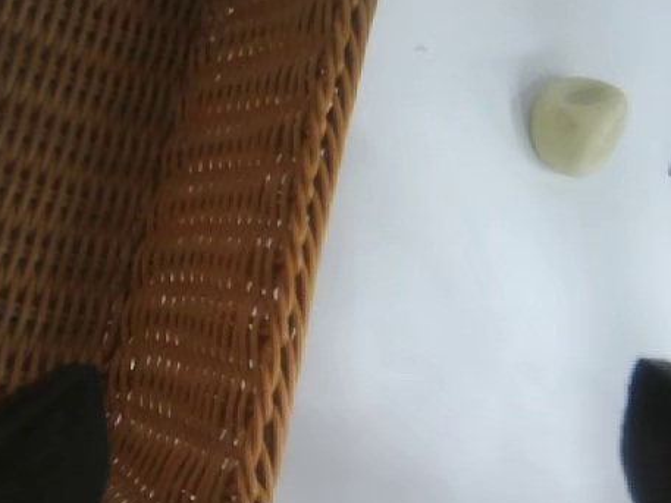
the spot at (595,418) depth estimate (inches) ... 19
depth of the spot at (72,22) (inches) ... 11
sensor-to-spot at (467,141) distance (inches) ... 16
